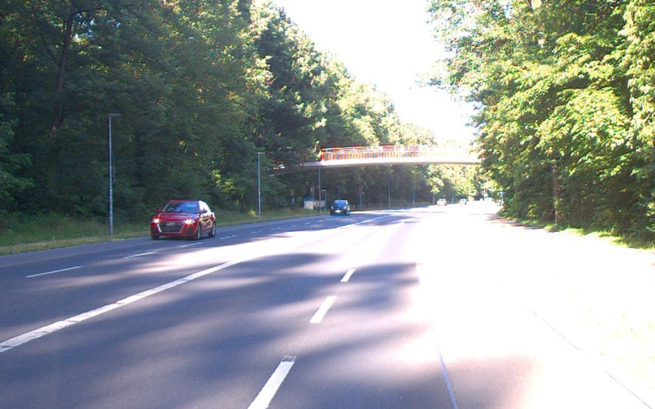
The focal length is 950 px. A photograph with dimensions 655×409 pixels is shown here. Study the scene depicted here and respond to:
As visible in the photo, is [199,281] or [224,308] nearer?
[224,308]

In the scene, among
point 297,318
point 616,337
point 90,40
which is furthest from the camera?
point 90,40

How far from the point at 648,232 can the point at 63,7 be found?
95.4ft

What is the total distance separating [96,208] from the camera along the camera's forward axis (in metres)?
49.6

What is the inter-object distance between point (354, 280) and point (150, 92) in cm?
3017

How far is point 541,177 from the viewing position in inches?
2254

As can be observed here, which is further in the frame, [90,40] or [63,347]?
[90,40]

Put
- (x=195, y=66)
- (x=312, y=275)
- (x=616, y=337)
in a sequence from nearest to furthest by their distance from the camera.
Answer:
1. (x=616, y=337)
2. (x=312, y=275)
3. (x=195, y=66)

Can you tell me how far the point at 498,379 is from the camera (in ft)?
26.9

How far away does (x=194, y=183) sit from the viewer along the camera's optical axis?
68767 mm

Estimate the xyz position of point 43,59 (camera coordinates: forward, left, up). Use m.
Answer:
(54.56, 15.80, 7.73)

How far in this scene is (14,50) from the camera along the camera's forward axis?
171ft

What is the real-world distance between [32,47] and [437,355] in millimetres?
50181

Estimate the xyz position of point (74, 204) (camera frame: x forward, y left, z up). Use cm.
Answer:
(4625, 1195, -1)

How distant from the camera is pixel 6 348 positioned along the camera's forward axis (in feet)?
32.0

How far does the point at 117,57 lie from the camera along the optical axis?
43.7 m

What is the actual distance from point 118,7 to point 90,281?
93.7 ft

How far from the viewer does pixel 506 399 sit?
24.3ft

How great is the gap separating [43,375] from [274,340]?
279 centimetres

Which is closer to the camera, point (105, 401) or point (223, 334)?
point (105, 401)

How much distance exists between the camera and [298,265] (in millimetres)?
22070

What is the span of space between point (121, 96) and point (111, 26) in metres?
3.11

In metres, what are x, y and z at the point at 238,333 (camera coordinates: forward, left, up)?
(11.13, 1.03, -1.42)
